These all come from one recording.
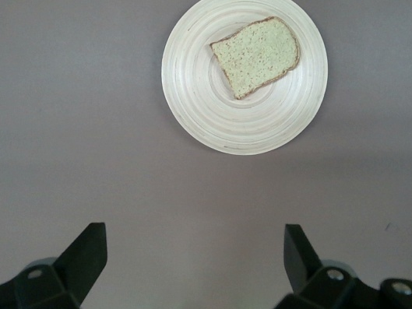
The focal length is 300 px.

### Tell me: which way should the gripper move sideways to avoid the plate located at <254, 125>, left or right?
Left.

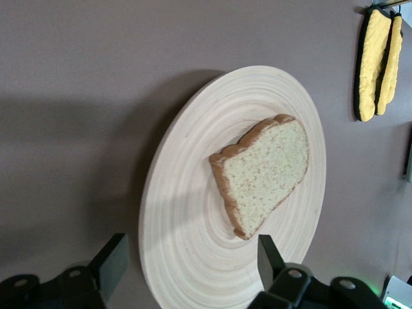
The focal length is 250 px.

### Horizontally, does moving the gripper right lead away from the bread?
No.

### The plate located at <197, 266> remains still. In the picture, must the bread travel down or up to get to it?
Down.

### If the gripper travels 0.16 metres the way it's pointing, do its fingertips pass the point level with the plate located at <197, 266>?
Yes.

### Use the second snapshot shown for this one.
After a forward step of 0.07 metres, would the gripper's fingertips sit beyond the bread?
No.

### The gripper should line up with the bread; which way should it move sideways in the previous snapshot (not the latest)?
Right.

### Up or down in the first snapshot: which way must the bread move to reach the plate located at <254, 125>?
Down.

